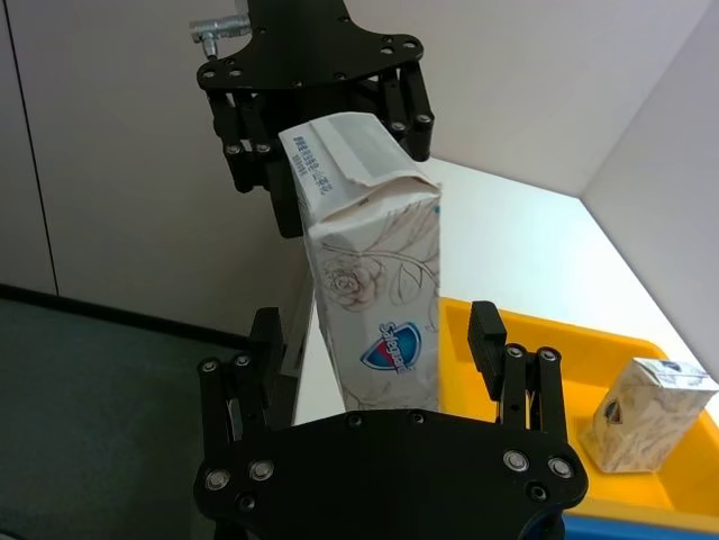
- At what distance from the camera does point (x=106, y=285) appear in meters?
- 1.020m
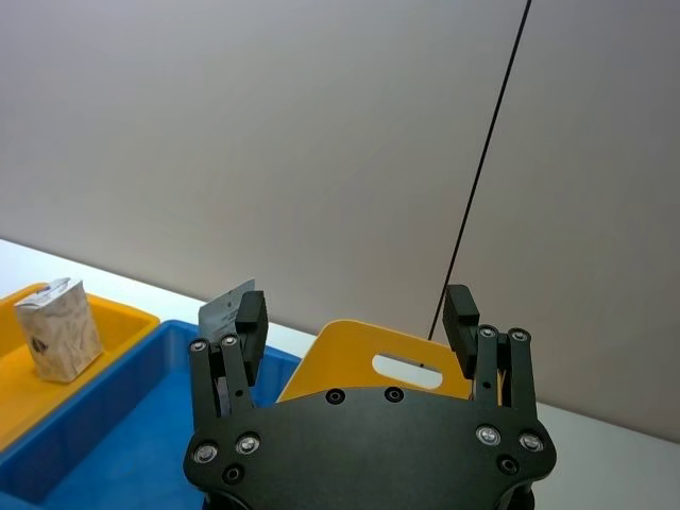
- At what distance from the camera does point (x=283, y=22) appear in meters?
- 0.485m
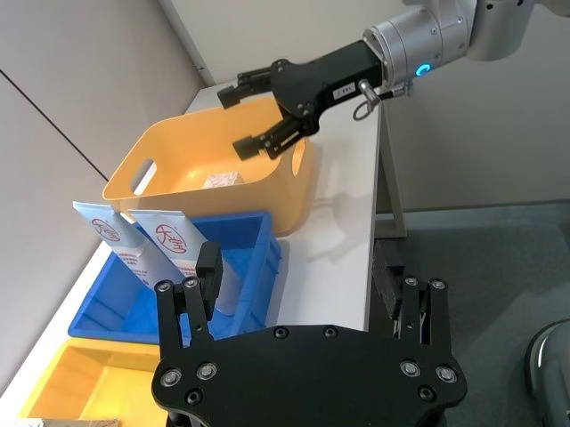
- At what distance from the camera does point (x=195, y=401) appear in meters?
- 0.101m
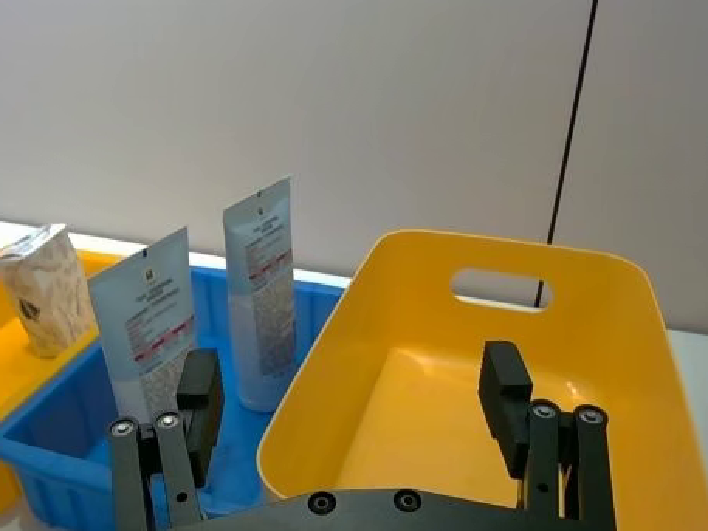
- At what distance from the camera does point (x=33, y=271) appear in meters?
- 0.451m
